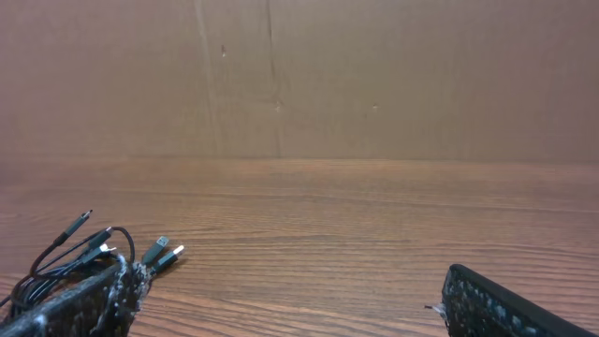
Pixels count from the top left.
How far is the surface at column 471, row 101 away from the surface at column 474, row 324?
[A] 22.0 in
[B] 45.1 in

[A]

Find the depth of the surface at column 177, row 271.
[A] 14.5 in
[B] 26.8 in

[A]

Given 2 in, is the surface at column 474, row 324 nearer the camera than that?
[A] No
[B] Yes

[A]

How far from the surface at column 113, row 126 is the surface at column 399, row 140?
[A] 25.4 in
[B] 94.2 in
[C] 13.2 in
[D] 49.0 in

[A]

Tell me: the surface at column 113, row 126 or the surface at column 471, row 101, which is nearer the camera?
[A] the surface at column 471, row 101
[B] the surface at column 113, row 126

[A]

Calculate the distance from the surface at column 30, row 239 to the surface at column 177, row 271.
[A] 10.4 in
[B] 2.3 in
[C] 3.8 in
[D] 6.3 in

[A]

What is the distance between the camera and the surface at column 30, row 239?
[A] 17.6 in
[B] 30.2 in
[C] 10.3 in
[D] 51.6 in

[A]

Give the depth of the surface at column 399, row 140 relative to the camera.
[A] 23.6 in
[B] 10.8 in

[A]

